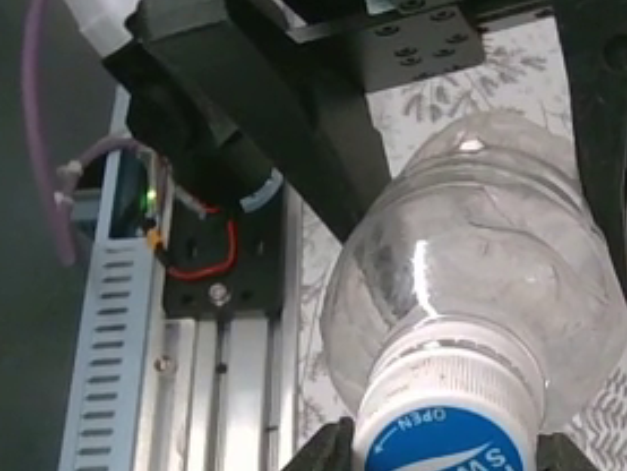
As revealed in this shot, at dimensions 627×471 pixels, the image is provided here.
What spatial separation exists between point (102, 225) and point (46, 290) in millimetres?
54

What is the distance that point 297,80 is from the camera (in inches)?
8.62

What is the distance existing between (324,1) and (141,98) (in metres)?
0.26

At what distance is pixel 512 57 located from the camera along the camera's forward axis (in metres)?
0.62

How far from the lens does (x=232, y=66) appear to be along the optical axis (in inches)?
8.12

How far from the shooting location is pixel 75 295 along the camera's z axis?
56.6 cm

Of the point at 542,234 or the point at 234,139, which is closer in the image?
the point at 542,234

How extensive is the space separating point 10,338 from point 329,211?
37.2cm

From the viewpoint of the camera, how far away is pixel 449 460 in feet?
0.43

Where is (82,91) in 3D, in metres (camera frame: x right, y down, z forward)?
(-0.155, -0.097, 0.661)

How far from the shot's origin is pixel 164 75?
0.47 meters

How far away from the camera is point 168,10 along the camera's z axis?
19.9cm

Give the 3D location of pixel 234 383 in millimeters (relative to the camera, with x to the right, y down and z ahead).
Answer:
(-44, 85, 515)

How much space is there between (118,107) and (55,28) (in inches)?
3.84

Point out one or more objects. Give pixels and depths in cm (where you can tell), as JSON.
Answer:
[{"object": "bottle cap", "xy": [442, 449], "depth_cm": 13.0}, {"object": "clear bottle", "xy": [478, 284]}]

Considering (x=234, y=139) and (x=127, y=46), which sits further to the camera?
(x=234, y=139)

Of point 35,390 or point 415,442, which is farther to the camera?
point 35,390

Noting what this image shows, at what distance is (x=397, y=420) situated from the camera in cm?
13.0
